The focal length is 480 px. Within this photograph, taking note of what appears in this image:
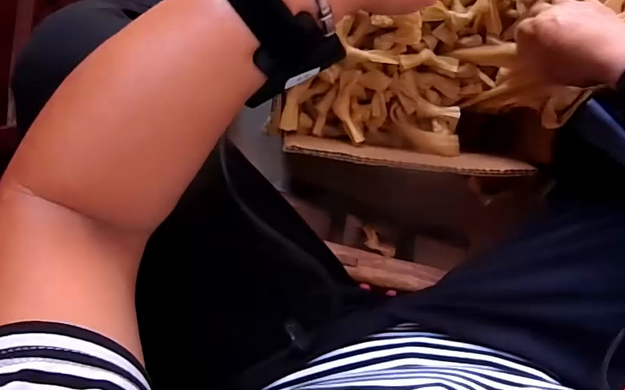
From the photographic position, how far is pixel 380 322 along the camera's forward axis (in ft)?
1.096

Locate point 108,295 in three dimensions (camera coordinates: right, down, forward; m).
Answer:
(-0.099, 0.046, 0.209)

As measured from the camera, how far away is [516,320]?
0.323 meters

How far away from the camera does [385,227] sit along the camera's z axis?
2.353ft

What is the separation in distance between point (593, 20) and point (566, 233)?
18.1 centimetres

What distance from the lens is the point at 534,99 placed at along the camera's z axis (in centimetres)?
44.2

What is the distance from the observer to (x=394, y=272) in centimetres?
46.0

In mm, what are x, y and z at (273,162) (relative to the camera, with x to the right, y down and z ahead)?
(-60, -48, 712)

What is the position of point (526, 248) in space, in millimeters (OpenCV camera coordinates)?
(183, 46, 379)

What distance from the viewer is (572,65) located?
32.5cm

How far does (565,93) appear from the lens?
16.37 inches

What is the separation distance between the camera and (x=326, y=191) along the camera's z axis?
71.4cm

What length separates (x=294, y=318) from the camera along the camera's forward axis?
1.095 ft
